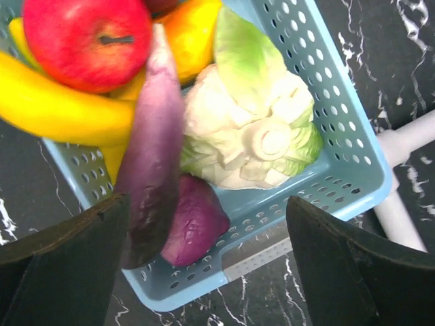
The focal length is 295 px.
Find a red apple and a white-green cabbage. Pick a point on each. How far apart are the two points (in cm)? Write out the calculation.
Red apple: pixel (88, 41), depth ≈ 16.8 cm
White-green cabbage: pixel (248, 129), depth ≈ 20.7 cm
Offset across the image ≈ 10.7 cm
Depth offset = 20.7 − 16.8 = 3.9 cm
Total distance = √(offset across the image² + depth offset²) = √(10.7² + 3.9²) = 11.4 cm
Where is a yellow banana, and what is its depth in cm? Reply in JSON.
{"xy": [45, 102], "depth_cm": 17.7}
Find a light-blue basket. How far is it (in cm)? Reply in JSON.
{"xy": [345, 129], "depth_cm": 23.3}
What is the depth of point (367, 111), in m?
0.290
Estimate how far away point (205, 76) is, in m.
0.209
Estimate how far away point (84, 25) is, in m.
0.161
